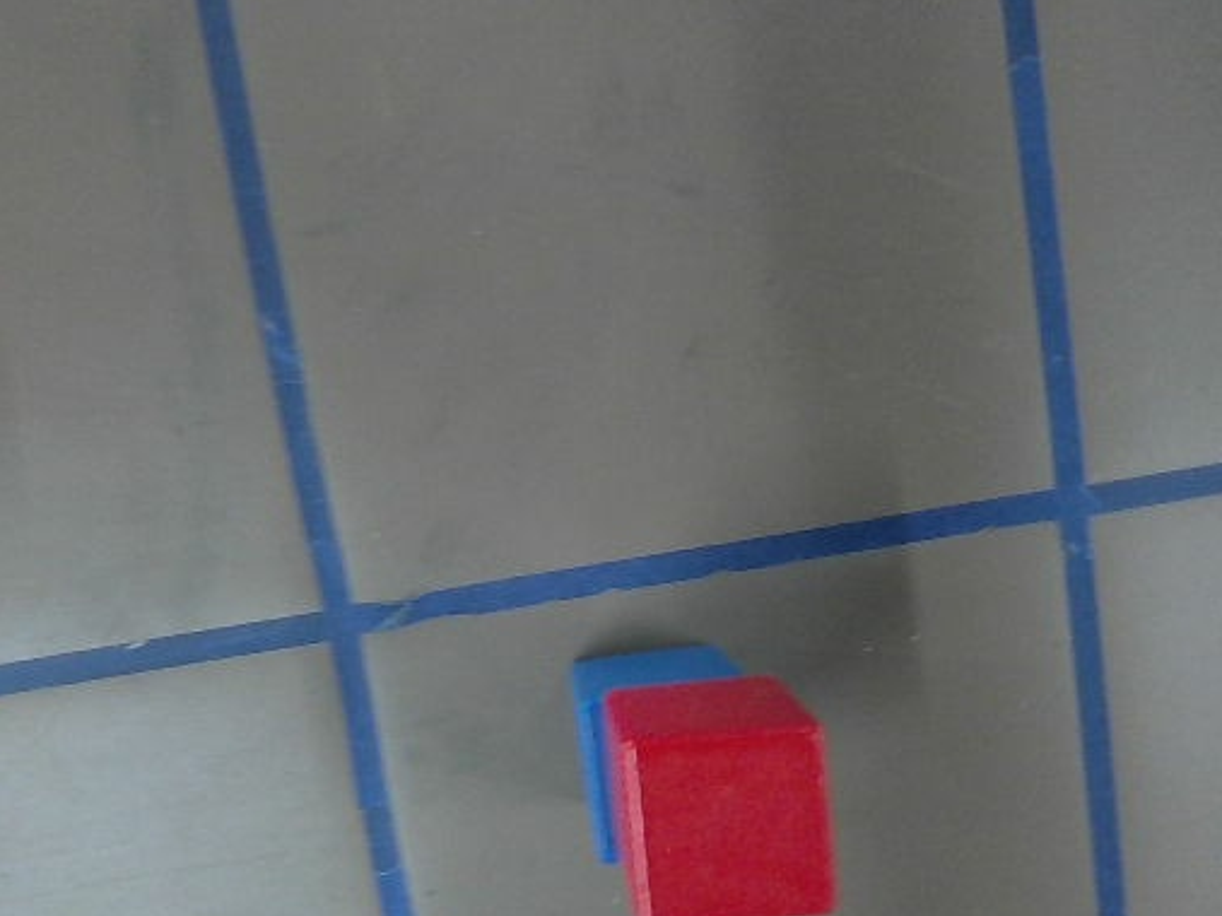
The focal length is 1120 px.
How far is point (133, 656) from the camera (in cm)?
35.0
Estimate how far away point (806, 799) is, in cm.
26.1
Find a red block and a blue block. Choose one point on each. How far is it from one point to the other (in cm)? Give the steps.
Red block: pixel (714, 758), depth: about 25.9 cm
Blue block: pixel (671, 666), depth: about 33.4 cm
Gap in the image plane: about 1.4 cm
Depth gap = 33.4 - 25.9 = 7.5 cm
Distance = sqrt(gap in the image plane^2 + depth gap^2) = sqrt(1.4^2 + 7.5^2) = 7.6 cm
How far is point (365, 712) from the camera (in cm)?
35.5
